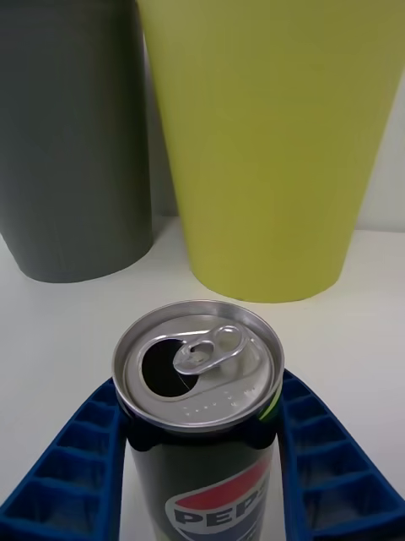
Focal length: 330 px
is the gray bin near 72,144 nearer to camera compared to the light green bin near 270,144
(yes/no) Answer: No.
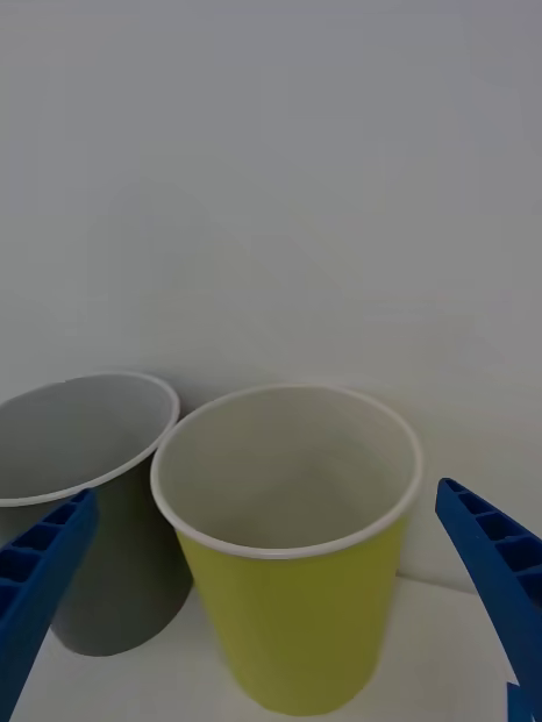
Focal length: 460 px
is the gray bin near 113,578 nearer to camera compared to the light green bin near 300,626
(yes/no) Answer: No.
